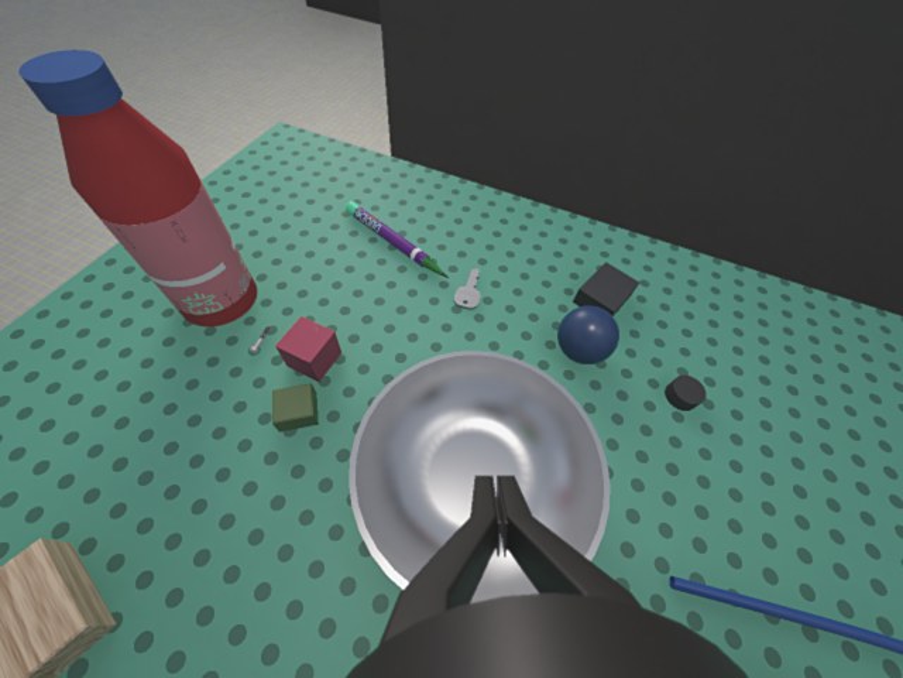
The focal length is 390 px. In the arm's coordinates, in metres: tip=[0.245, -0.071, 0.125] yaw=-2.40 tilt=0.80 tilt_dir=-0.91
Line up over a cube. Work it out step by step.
Cube: at (309, 348)
Spot straight below the gripper: (462, 539)
Offset right in the picture ≈ -0.094 m
Offset up in the picture ≈ 0.101 m
Picture right, in the arm's axes = (cos(yaw), sin(yaw)) = (cos(-2.40), sin(-2.40)) = (-0.737, -0.675)
Picture up, in the arm's axes = (-sin(yaw), cos(yaw)) = (0.675, -0.737)
Move = offset right × picture right + offset up × picture up = -0.094 × (-0.737, -0.675) + 0.101 × (0.675, -0.737) = (0.137, -0.011) m
New position = tip + move = (0.245, -0.071) + (0.137, -0.011) = (0.382, -0.082) m
Distance to move = √(0.137² + (-0.011)²) = 0.137 m
Lined up already (within 0.02 m)? 0.137 ≥ 0.02, so no
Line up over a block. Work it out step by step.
Block: at (295, 407)
Spot straight below the gripper: (462, 539)
Offset right in the picture ≈ -0.098 m
Offset up in the picture ≈ 0.067 m
Picture right, in the arm's axes = (cos(yaw), sin(yaw)) = (cos(-2.40), sin(-2.40)) = (-0.737, -0.675)
Picture up, in the arm's axes = (-sin(yaw), cos(yaw)) = (0.675, -0.737)
Move = offset right × picture right + offset up × picture up = -0.098 × (-0.737, -0.675) + 0.067 × (0.675, -0.737) = (0.117, 0.017) m
New position = tip + move = (0.245, -0.071) + (0.117, 0.017) = (0.362, -0.054) m
Distance to move = √(0.117² + 0.017²) = 0.118 m
Lined up already (within 0.02 m)? 0.118 ≥ 0.02, so no
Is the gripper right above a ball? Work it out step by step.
Ball: at (589, 335)
Spot straight below the gripper: (462, 539)
Offset right in the picture ≈ 0.079 m
Offset up in the picture ≈ 0.111 m
Picture right, in the arm's axes = (cos(yaw), sin(yaw)) = (cos(-2.40), sin(-2.40)) = (-0.737, -0.675)
Picture up, in the arm's axes = (-sin(yaw), cos(yaw)) = (0.675, -0.737)
Move = offset right × picture right + offset up × picture up = 0.079 × (-0.737, -0.675) + 0.111 × (0.675, -0.737) = (0.017, -0.135) m
New position = tip + move = (0.245, -0.071) + (0.017, -0.135) = (0.262, -0.206) m
Distance to move = √(0.017² + (-0.135)²) = 0.136 m
Lined up (within 0.02 m)? 0.136 ≥ 0.02, so no
